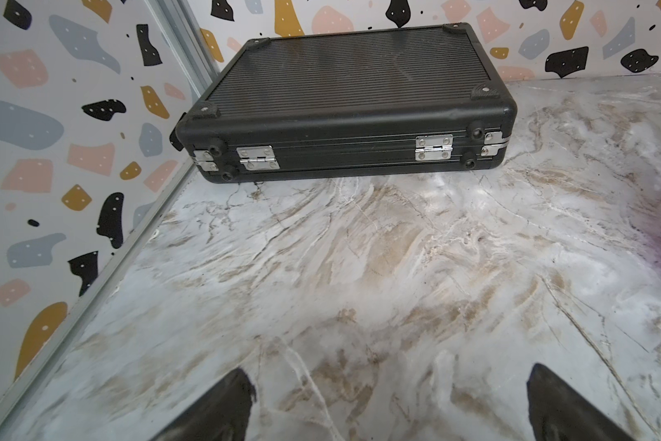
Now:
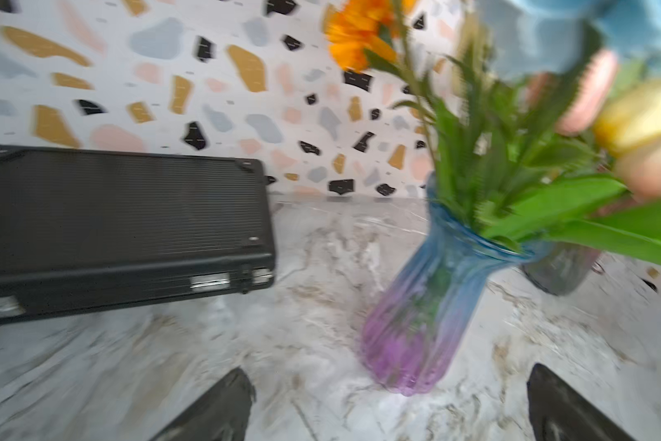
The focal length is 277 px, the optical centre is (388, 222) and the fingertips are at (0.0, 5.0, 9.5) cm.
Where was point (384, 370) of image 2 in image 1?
out of view
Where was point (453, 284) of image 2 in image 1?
out of view
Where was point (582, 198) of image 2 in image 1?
out of view
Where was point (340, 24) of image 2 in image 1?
out of view
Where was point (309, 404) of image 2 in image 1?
[587, 316]
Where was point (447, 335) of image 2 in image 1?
out of view
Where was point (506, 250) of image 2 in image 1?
out of view
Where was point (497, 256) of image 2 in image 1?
out of view
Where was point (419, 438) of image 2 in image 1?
out of view
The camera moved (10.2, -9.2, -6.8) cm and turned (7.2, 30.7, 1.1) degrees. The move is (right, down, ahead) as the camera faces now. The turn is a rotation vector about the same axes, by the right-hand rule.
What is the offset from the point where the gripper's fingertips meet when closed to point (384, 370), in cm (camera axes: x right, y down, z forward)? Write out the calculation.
Same point in image 1: out of view, so can't triangulate
Depth by eye ≈ 30.1 cm
Right of the camera ≈ -0.4 cm
Down from the camera ≈ 15.0 cm
From the fingertips = (right, down, depth) - fingertips = (-0.4, 15.0, 30.1) - (0.0, 5.0, 9.5) = (-0.4, 10.0, 20.6) cm
If I closed now, would that point be between the fingertips? no
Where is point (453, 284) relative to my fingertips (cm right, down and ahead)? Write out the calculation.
Same point in image 1: out of view, so can't triangulate
Depth by eye ≈ 22.2 cm
Right of the camera ≈ 5.2 cm
Down from the camera ≈ 4.7 cm
From the fingertips = (right, down, depth) - fingertips = (5.2, 4.7, 22.2) - (0.0, 5.0, 9.5) = (5.2, -0.3, 12.7) cm
If I closed now, would that point be between the fingertips? no
